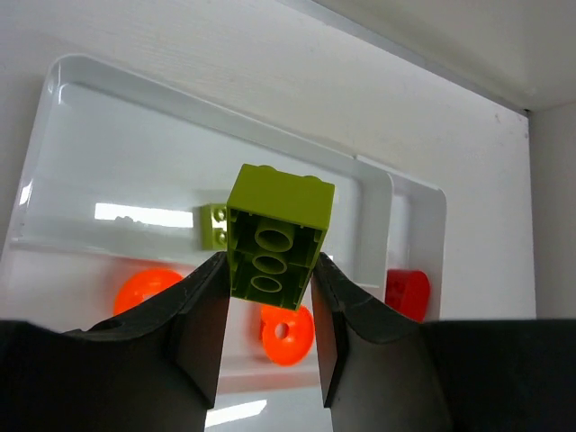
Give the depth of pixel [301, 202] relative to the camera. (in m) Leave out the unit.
0.113
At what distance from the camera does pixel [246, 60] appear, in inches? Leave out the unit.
11.0
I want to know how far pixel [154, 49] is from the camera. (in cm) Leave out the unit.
23.9
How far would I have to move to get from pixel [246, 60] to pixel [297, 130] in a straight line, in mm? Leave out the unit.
69
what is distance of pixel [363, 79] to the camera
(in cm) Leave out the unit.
35.6
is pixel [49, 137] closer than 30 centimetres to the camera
yep
